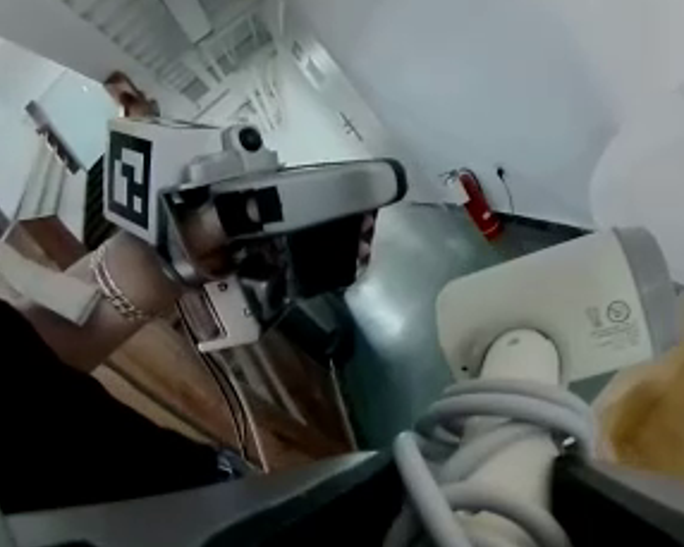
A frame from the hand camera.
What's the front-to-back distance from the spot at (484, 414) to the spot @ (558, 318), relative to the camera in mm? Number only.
25

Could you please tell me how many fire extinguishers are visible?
There is one fire extinguisher visible.

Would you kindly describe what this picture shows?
A tilted indoor view shows a person's arm with a bracelet beside a handheld device bearing a black-and-white square marker, with a pale appliance wrapped in a grey cord in the foreground and a red fire extinguisher by a white wall.

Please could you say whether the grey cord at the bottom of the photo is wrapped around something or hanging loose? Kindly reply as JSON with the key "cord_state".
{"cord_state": "wrapped around something"}

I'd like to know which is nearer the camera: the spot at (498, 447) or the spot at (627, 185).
spot at (498, 447)

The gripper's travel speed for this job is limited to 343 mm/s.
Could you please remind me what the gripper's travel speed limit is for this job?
343 mm/s

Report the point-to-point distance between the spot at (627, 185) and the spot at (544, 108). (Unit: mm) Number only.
842

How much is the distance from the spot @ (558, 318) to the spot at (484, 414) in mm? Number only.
53

